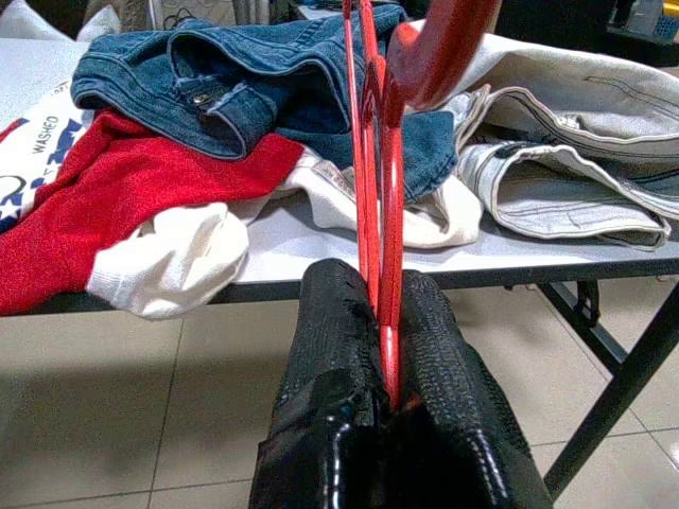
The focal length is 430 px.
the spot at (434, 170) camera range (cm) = 30.1
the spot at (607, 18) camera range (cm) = 92.0
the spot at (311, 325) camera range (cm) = 6.8
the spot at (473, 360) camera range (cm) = 6.4
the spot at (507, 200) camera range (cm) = 32.8
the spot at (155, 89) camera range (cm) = 31.2
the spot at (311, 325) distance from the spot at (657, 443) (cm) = 117.5
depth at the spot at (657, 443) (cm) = 93.0
